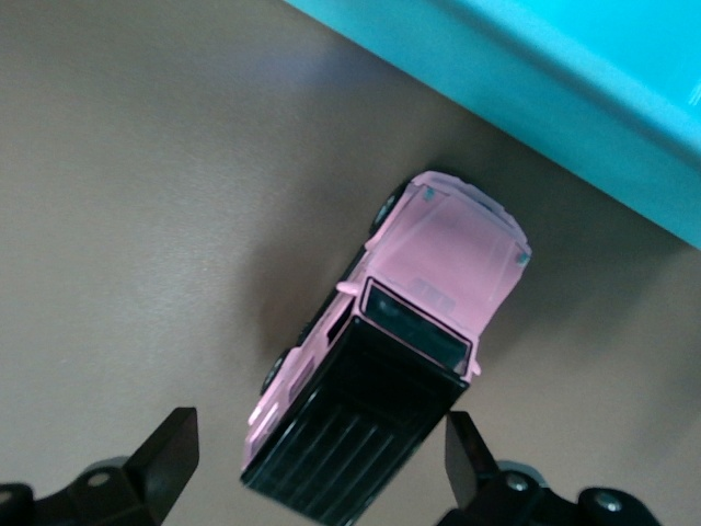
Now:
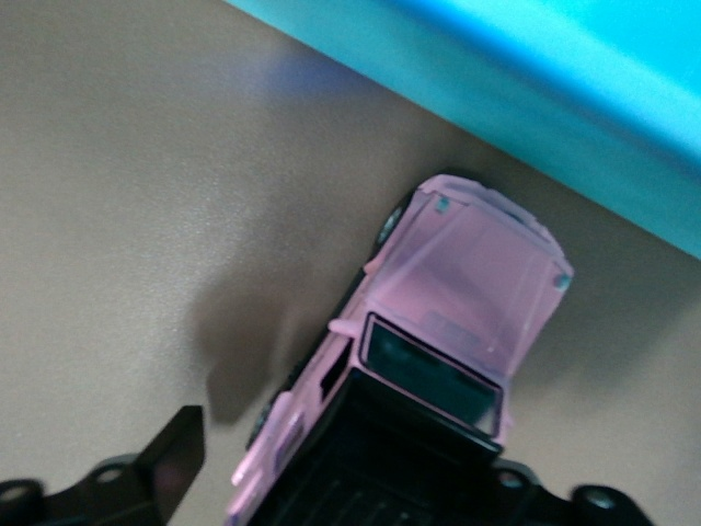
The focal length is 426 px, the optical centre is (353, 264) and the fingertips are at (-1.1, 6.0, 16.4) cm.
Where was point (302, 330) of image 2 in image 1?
[323, 283]
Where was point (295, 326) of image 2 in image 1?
[319, 279]
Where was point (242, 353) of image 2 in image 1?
[273, 302]
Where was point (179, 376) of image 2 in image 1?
[218, 320]
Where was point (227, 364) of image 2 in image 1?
[261, 312]
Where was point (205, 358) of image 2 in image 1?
[242, 308]
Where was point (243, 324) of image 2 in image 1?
[276, 278]
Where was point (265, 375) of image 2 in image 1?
[291, 320]
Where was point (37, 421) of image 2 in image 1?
[81, 348]
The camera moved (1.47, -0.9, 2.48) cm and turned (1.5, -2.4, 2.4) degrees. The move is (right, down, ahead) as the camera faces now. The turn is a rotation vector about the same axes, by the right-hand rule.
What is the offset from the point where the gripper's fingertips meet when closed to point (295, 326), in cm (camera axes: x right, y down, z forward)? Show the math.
In image 1: (319, 279)
Lens distortion: small
With the camera's turn undone = (319, 279) rotated by (-1.5, 2.4, -2.4) degrees = (338, 291)
Shift in x = 338 - 295 = 43 px
Pixels from centre = 338 - 353 = -15 px
Depth = (focal length * move right - pixels from centre * move ahead) / shift = (426 * 1.47 - (-15) * 2.48) / 43 = (626.22 - (-37.2)) / 43 = 663.42 / 43 = 15.4 cm
Right of the camera = (x - centre x) * depth / focal length = (295 - 353) * 15.4 / 426 = -2.1 cm
Down from the camera = (y - centre y) * depth / focal length = (326 - 264) * 15.4 / 426 = 2.2 cm
Offset = (right, down, depth) - fingertips = (-2.1, 2.2, 15.4) - (-1.1, 6.0, 16.4) = (-1.0, -3.8, -1.0) cm
If I closed now, would that point be between the fingertips? no
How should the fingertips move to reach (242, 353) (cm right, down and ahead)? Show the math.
In image 1: (273, 302)
Lens distortion: small
With the camera's turn undone = (273, 302) rotated by (-1.5, 2.4, -2.4) degrees = (293, 316)
Shift in x = 293 - 242 = 51 px
Pixels from centre = 293 - 353 = -60 px
Depth = (focal length * move right - pixels from centre * move ahead) / shift = (426 * 1.47 - (-60) * 2.48) / 51 = (626.22 - (-148.8)) / 51 = 775.02 / 51 = 15.2 cm
Right of the camera = (x - centre x) * depth / focal length = (242 - 353) * 15.2 / 426 = -4.0 cm
Down from the camera = (y - centre y) * depth / focal length = (353 - 264) * 15.2 / 426 = 3.2 cm
Offset = (right, down, depth) - fingertips = (-4.0, 3.2, 15.2) - (-1.1, 6.0, 16.4) = (-2.9, -2.8, -1.2) cm
If I closed now, would that point be between the fingertips? no
